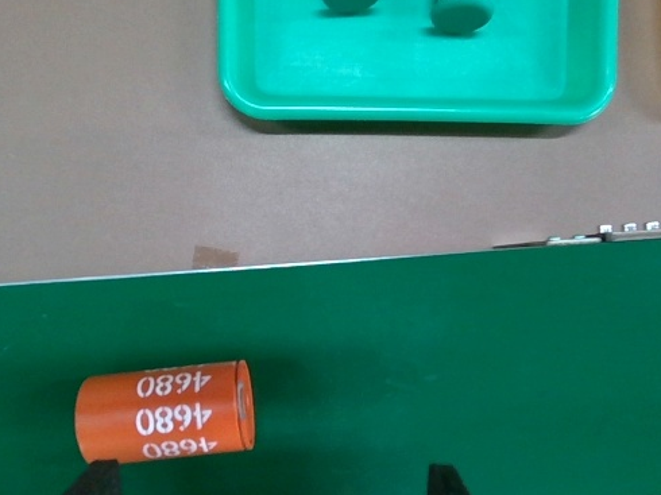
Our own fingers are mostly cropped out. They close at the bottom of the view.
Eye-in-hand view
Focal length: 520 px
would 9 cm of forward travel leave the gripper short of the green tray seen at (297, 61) yes
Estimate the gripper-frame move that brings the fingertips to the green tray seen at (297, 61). right: 0.2 cm / up: 18.6 cm / forward: 20.3 cm
